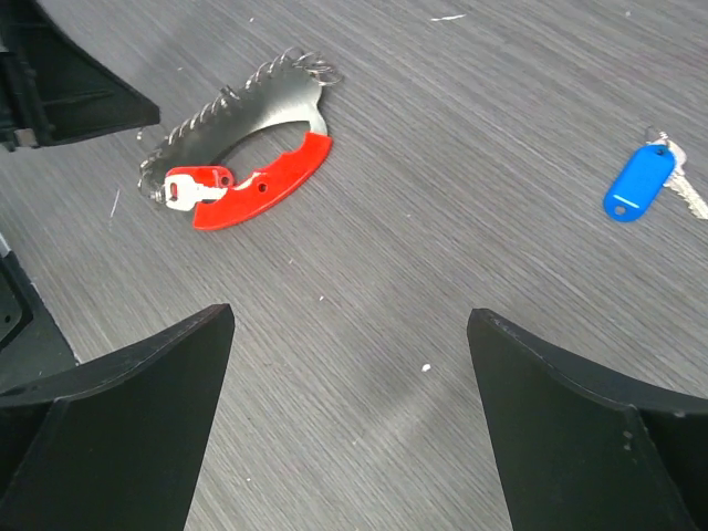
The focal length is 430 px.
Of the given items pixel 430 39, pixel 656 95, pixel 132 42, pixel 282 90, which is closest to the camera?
pixel 656 95

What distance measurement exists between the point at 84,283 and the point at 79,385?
31.3 cm

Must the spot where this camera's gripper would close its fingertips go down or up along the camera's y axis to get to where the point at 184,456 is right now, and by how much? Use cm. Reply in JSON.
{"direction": "down", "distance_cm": 3.1}

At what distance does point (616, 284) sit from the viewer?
9.42 inches

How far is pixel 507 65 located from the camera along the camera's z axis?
28.3 centimetres

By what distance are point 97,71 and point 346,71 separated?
163mm

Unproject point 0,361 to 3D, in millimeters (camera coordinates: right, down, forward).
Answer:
(-288, 78, 348)

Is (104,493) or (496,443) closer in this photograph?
(104,493)

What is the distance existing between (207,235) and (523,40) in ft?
0.84

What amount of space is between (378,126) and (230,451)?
0.785ft

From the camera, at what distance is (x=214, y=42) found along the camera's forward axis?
0.36 m

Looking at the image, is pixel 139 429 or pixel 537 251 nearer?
pixel 139 429

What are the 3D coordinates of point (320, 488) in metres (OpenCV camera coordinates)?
(-0.021, 0.135, 0.261)

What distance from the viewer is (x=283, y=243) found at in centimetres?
30.1

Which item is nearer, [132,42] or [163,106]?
[163,106]

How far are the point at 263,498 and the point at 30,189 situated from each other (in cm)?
33.5

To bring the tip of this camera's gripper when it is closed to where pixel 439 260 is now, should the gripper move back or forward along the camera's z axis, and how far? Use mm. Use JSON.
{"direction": "forward", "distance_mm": 120}

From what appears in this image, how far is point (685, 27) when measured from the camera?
258 mm

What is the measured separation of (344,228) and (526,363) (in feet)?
0.67

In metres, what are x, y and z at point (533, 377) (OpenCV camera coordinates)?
(0.039, 0.025, 0.096)

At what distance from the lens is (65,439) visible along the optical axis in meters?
0.07

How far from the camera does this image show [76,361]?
0.33 metres

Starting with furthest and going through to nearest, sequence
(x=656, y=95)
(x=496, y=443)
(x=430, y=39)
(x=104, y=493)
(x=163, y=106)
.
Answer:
1. (x=163, y=106)
2. (x=430, y=39)
3. (x=656, y=95)
4. (x=496, y=443)
5. (x=104, y=493)

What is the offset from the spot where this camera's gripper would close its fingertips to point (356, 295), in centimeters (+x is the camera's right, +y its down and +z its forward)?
(0.3, 0.2, 13.0)

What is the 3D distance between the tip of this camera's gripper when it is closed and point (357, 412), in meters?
0.14

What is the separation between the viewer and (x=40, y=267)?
0.36m

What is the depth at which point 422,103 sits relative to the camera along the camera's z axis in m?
0.29
